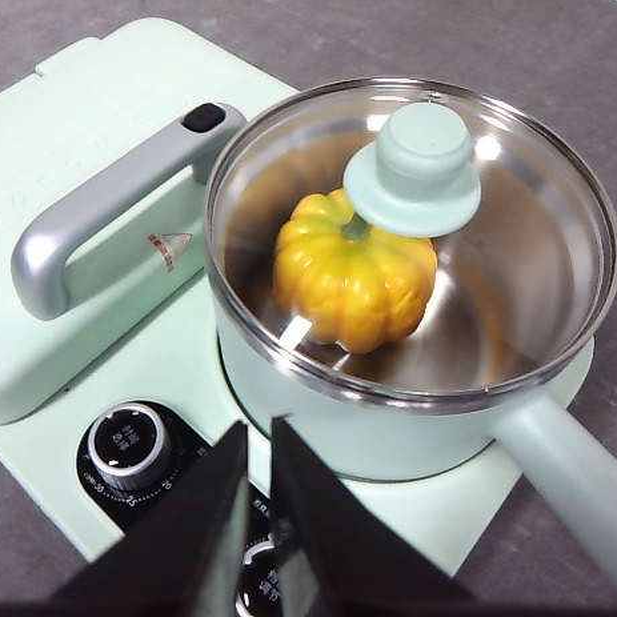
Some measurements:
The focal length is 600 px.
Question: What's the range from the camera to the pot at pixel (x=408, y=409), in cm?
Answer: 19.6 centimetres.

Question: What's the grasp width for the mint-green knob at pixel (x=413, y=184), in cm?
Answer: 4.2 centimetres.

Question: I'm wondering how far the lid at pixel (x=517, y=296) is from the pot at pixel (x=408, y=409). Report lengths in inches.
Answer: 4.1 inches.

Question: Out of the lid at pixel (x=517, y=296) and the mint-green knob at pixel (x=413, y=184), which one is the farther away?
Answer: The lid.

